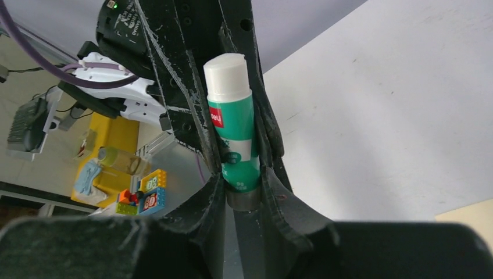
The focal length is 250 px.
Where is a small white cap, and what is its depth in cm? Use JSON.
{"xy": [225, 70], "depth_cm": 10.3}
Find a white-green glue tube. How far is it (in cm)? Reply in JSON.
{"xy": [230, 99], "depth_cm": 10.6}
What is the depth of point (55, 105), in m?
0.61
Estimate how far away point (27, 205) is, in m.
2.16
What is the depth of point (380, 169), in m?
0.46
